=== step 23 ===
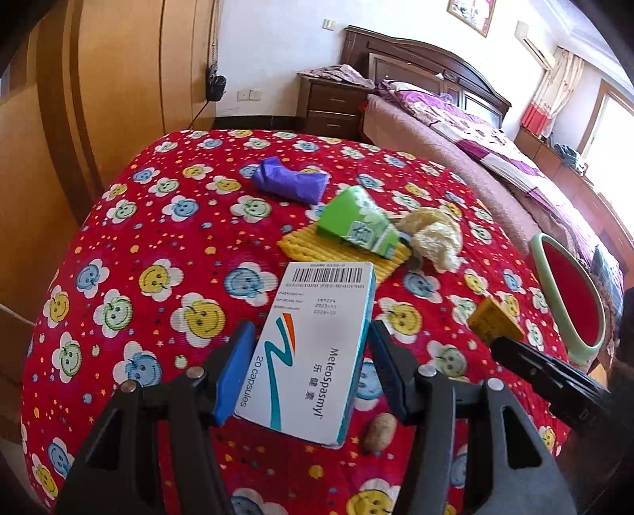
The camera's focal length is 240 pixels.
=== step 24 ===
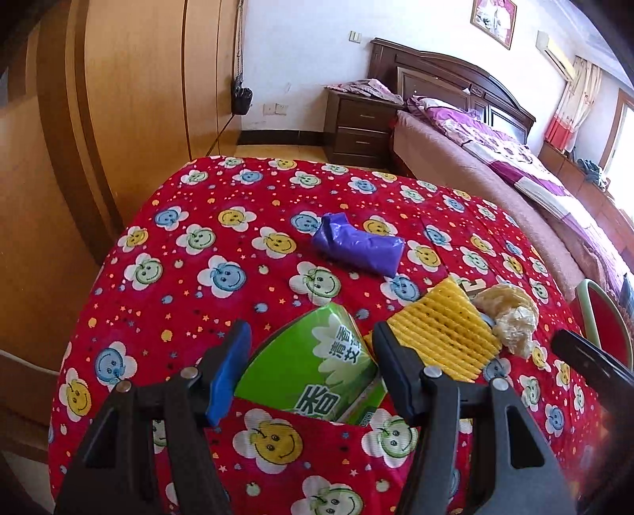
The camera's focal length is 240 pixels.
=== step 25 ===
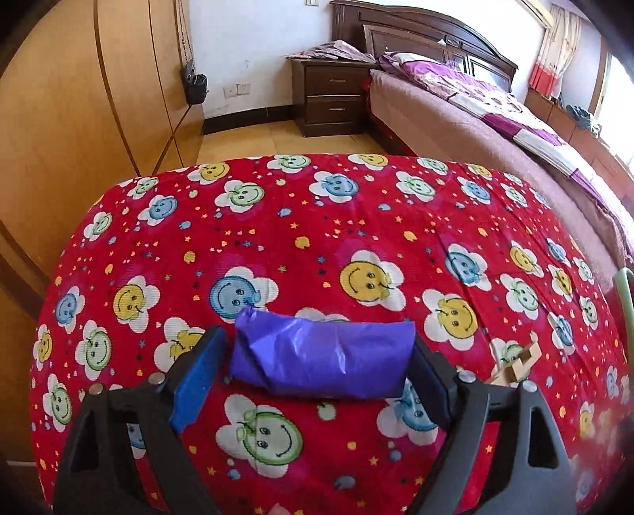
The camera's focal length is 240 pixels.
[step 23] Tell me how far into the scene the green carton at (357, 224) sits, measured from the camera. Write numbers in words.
One hundred eighty-six millimetres
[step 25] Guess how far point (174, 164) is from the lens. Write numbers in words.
Seven hundred seventy-nine millimetres
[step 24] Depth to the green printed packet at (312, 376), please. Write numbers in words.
Eighty-eight millimetres
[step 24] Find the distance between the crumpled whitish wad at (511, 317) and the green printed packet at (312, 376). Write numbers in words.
One hundred fifty-seven millimetres
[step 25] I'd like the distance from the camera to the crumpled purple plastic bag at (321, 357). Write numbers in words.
Eighty-nine millimetres
